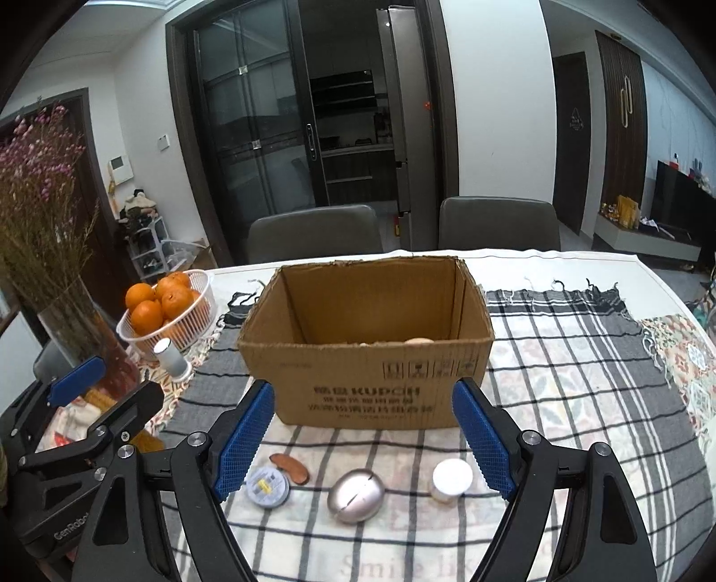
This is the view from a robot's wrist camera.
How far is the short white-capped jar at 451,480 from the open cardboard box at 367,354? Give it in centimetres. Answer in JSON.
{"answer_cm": 14.9}
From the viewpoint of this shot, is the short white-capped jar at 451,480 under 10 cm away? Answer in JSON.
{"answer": false}
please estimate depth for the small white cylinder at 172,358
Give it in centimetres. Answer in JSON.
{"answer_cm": 38.3}
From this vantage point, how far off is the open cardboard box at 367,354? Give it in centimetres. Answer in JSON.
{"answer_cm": 21.9}
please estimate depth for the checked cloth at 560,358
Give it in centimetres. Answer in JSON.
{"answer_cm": 34.3}
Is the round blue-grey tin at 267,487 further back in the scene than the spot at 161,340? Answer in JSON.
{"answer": false}
